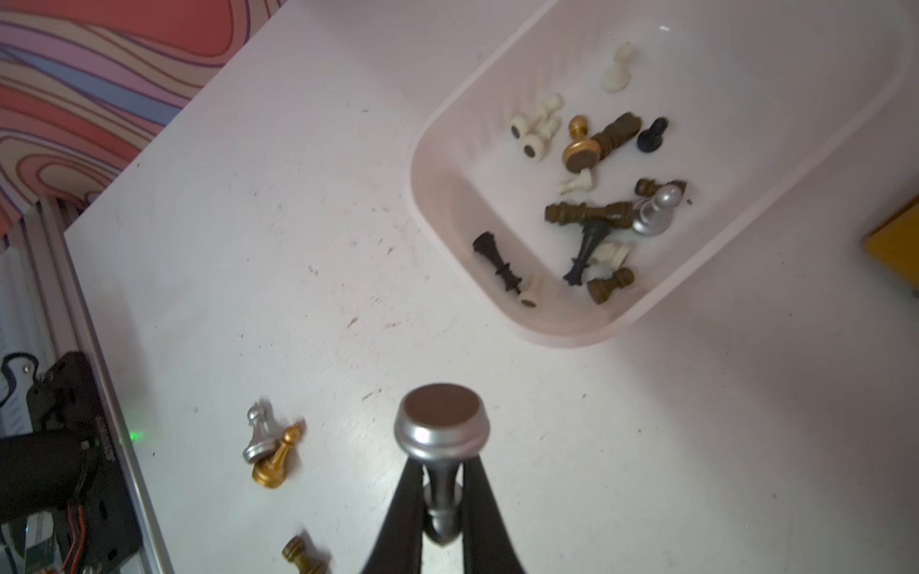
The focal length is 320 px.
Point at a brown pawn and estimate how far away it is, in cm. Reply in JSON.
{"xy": [601, 288], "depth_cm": 21.2}
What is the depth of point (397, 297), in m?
0.260
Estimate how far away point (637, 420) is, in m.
0.204
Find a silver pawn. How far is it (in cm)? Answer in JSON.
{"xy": [655, 208], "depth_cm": 21.2}
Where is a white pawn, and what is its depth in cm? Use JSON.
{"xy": [617, 78], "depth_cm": 24.6}
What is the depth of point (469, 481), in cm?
7.9
